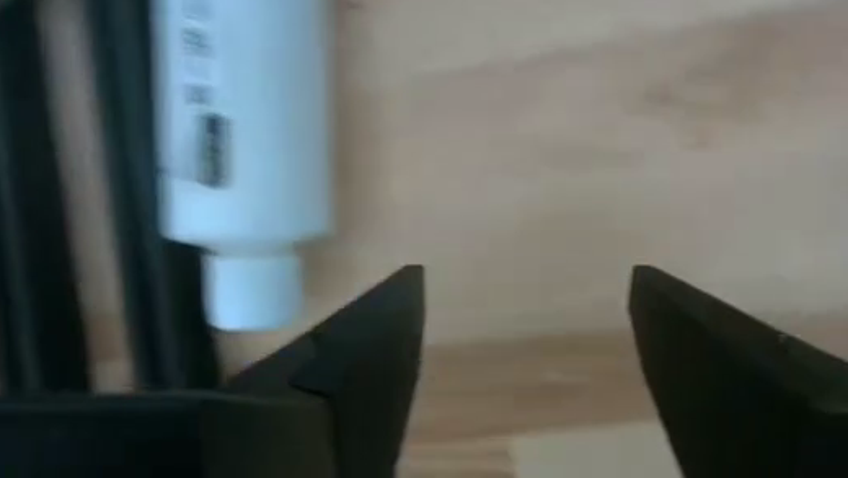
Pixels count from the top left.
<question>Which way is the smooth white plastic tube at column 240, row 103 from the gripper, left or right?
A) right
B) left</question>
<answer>B</answer>
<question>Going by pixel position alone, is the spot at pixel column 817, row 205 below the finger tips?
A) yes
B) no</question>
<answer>B</answer>
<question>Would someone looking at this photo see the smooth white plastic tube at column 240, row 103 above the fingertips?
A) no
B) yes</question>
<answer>B</answer>
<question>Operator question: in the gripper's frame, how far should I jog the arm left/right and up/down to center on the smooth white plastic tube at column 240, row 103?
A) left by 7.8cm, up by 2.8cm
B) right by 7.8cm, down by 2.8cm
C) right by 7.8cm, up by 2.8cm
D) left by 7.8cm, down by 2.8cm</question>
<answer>A</answer>
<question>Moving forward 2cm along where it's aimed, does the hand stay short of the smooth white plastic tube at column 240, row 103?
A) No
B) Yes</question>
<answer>B</answer>
